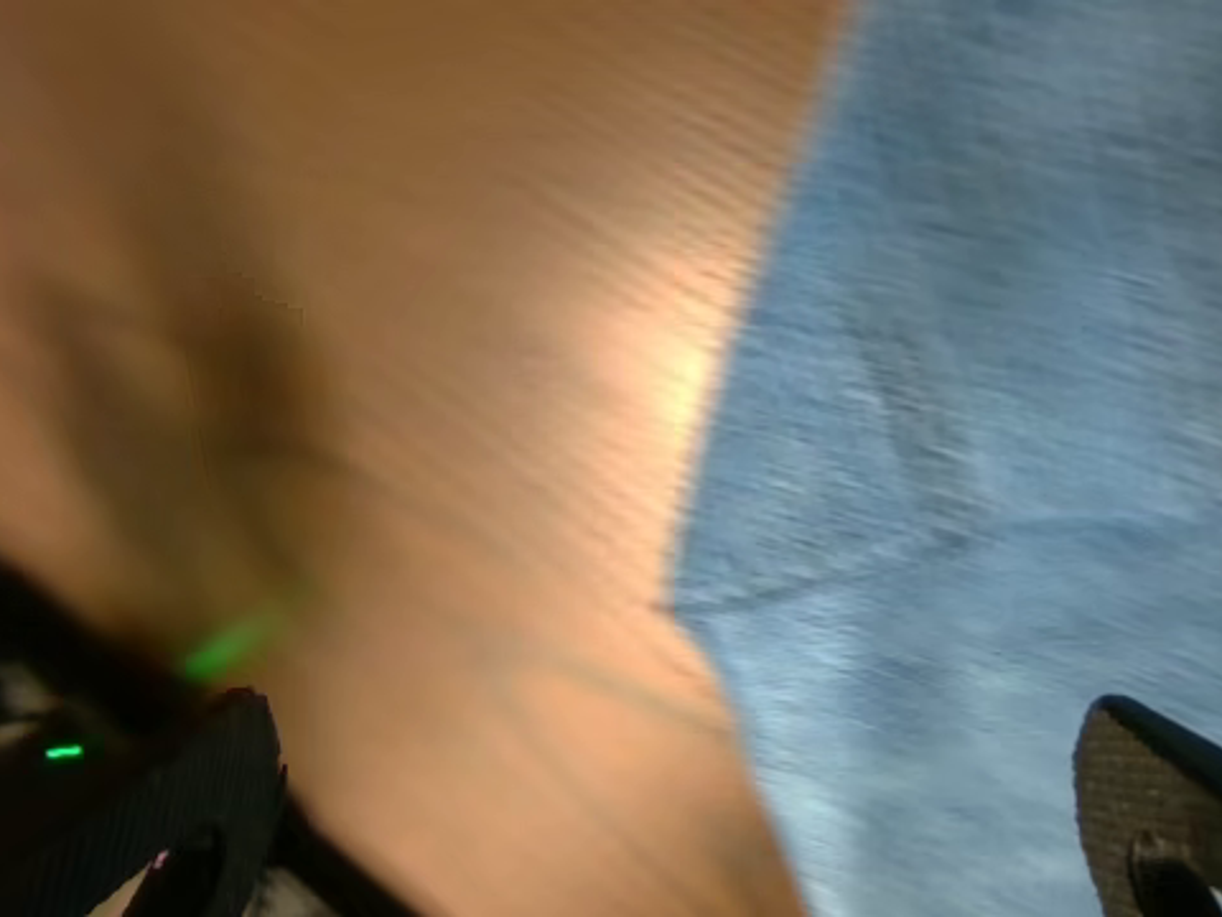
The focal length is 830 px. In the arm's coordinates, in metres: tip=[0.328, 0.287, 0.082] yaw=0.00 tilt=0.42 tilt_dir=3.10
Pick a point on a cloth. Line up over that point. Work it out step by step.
Cloth: at (1095, 459)
Going straight down, the gripper lands at: (850, 463)
Error right in the image ≈ 0.045 m
Error up in the image ≈ 0.010 m
Image right, in the arm's axes = (cos(yaw), sin(yaw)) = (cos(0.00), sin(0.00)) = (1.000, 0.000)
Image up, in the arm's axes = (-sin(yaw), cos(yaw)) = (0.000, 1.000)
Move = error right · image right + error up · image up = 0.045 · (1.000, 0.000) + 0.010 · (0.000, 1.000) = (0.045, 0.010) m
Target = tip + move = (0.328, 0.287) + (0.045, 0.010) = (0.373, 0.297) m
Distance to move = √(0.045² + 0.010²) = 0.046 m
Lined up to begin with (within 0.02 m)? 0.046 ≥ 0.02, so no
